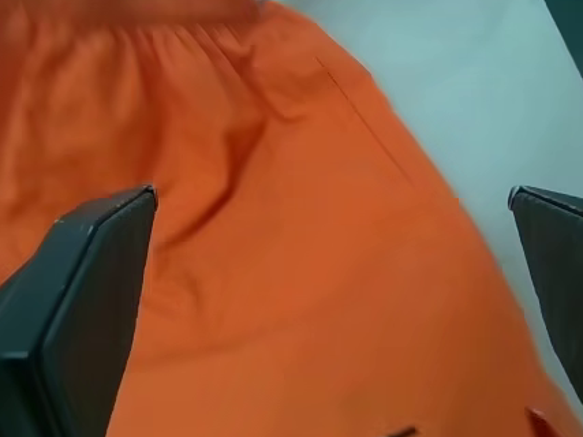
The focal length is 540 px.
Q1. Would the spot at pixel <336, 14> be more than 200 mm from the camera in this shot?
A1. Yes.

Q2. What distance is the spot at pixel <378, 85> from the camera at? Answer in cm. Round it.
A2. 33

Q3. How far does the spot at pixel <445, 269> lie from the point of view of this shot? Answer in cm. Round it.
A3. 25

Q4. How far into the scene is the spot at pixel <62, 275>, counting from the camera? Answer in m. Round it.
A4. 0.07

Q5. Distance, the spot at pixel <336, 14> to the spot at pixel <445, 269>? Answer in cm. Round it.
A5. 23

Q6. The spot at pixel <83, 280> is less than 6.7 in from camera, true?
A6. Yes.

